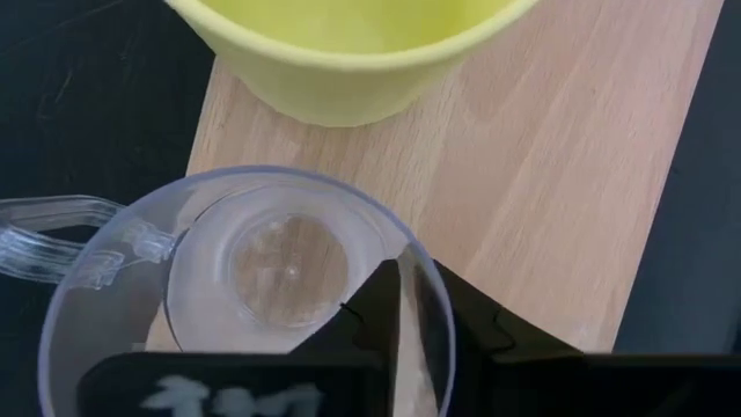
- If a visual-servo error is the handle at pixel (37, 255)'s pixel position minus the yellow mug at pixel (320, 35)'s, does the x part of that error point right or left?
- Left.
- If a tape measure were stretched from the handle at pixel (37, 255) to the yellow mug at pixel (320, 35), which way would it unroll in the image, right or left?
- Right.
